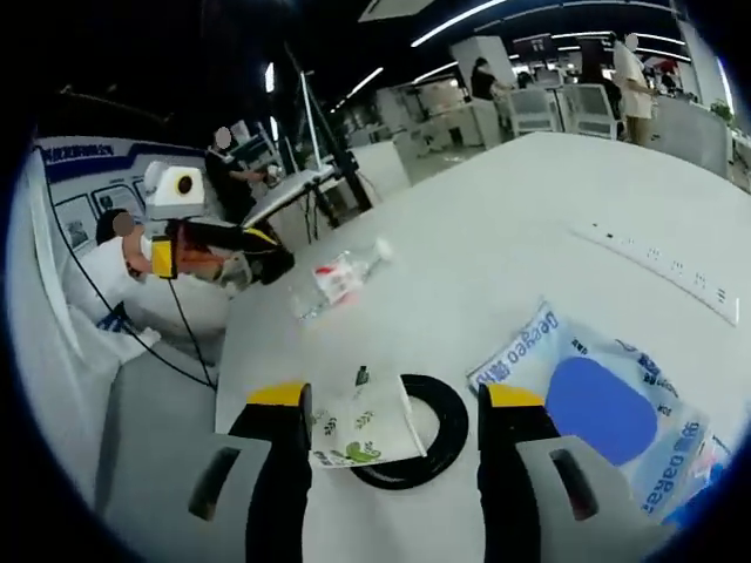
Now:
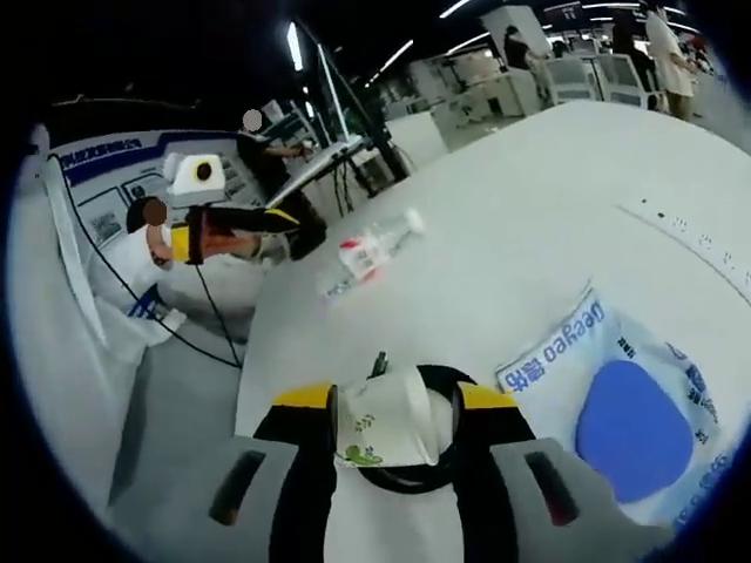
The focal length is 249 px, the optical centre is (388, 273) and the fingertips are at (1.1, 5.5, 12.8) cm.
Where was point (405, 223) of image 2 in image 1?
[376, 251]
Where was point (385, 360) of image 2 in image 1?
[366, 372]
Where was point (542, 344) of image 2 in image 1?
[505, 349]
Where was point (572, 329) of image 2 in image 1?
[530, 335]
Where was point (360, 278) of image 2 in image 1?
[334, 302]
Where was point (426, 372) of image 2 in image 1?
[408, 380]
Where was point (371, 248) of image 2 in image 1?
[345, 273]
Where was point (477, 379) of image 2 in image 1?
[450, 382]
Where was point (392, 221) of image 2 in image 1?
[364, 249]
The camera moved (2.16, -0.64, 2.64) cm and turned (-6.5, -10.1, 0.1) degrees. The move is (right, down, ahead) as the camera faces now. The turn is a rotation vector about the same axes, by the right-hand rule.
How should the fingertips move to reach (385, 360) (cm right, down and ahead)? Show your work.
In image 1: (366, 372)
Lens distortion: small
Without the rotation = (366, 372) rotated by (6.5, 10.1, -0.1) degrees = (410, 341)
Parallax in x = 410 - 385 = 25 px
Pixels from centre = 410 - 388 = 22 px
Depth = (focal length * move right - pixels from centre * move ahead) / parallax = (249 * 2.16 - 22 * 2.64) / 25 = (537.84 - 58.08) / 25 = 479.76 / 25 = 19.2 cm
Right of the camera ≈ -0.3 cm
Down from the camera ≈ 7.0 cm
Offset = (right, down, depth) - fingertips = (-0.3, 7.0, 19.2) - (1.1, 5.5, 12.8) = (-1.4, 1.5, 6.4) cm
Between the fingers? no
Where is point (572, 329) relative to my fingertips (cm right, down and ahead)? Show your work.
In image 1: (530, 335)
Lens distortion: too large to triangulate
Estimated depth ≈ 13.3 cm
Right of the camera ≈ 12.5 cm
Down from the camera ≈ 3.8 cm
Offset = (right, down, depth) - fingertips = (12.5, 3.8, 13.3) - (1.1, 5.5, 12.8) = (11.4, -1.7, 0.5) cm
Between the fingers? no
